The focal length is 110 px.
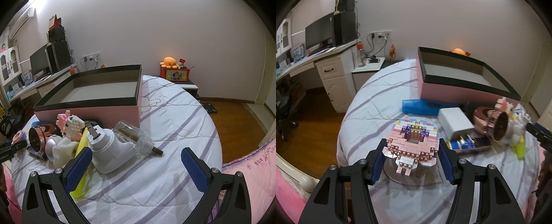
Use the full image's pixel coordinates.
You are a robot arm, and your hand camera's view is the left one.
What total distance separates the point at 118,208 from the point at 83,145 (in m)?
0.093

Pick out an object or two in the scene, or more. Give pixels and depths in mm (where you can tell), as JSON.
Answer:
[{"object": "clear glass jar", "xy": [136, 138]}, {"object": "white plug adapter", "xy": [110, 150], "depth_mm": 111}, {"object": "brown stick", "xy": [157, 150], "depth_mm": 137}]

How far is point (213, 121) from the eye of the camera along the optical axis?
43.51 inches

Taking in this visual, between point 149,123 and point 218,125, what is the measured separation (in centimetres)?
134.5

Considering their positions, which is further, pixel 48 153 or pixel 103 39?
pixel 103 39

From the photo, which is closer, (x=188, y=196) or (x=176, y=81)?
(x=188, y=196)

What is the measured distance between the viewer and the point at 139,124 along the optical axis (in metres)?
0.180

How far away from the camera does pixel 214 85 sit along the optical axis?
4.279ft

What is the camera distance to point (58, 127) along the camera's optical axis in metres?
0.161

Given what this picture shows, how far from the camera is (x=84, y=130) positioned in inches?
5.88

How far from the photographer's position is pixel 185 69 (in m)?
1.073

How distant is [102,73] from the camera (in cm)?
34.4

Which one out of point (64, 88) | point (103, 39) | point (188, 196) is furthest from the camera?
point (103, 39)

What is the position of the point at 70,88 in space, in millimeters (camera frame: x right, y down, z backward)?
(-253, -116, -341)

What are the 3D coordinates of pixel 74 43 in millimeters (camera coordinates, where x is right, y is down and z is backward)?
(-788, -959, -949)

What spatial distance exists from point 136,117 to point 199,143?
0.362ft

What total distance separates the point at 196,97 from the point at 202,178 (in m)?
1.196

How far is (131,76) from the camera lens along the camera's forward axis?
33.9 cm
